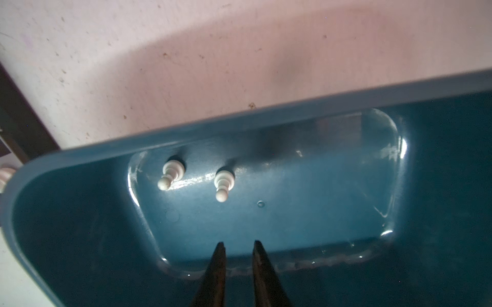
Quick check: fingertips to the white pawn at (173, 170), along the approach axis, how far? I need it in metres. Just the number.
0.047
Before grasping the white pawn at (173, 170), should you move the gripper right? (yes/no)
No
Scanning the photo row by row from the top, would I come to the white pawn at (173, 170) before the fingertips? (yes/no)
Yes
